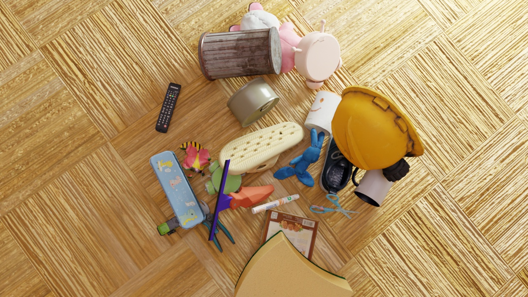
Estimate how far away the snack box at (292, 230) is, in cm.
101.5
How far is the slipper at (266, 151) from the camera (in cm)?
103.2
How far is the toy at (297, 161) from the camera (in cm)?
103.3
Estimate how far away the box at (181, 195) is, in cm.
98.2
